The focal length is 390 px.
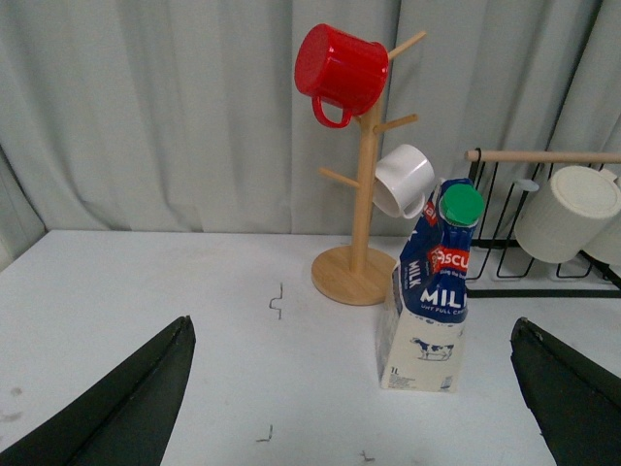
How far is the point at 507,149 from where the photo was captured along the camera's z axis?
54.0cm

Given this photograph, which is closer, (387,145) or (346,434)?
(346,434)

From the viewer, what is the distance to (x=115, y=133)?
0.515 meters

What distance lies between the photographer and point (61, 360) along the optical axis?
41.1cm

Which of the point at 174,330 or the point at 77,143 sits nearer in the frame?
the point at 174,330

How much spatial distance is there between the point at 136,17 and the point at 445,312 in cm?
45.8

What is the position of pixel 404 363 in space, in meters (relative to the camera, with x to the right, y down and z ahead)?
(0.087, 0.115, 0.358)

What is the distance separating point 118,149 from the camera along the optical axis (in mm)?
529

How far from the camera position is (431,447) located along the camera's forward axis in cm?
33.7

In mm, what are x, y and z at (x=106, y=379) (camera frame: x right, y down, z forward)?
(-40, 27, 75)

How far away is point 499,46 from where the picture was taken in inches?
18.56

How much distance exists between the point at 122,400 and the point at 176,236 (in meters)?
0.595

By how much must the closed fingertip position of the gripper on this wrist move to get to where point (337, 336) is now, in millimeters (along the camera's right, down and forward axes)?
(22, 91, 348)

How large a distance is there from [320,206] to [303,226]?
0.050m

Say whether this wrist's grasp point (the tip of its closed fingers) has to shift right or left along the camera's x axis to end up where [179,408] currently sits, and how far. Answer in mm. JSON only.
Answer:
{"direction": "left", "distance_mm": 40}

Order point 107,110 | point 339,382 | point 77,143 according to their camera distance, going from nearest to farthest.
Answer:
point 339,382, point 107,110, point 77,143

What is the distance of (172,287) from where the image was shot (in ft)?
1.706

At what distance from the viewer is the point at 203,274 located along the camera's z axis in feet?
1.792

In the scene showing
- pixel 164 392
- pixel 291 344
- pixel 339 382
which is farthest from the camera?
pixel 291 344

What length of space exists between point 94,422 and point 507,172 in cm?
58.7

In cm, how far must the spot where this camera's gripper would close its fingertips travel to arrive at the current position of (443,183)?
24.4

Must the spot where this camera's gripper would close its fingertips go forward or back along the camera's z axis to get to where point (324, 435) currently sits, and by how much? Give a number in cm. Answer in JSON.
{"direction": "forward", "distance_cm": 24.2}

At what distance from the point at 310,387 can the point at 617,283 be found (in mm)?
465

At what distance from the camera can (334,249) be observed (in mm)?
577

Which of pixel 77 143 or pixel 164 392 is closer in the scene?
pixel 164 392

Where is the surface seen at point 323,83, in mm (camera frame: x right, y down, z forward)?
(12, -144, 360)

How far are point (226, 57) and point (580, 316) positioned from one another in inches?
21.43
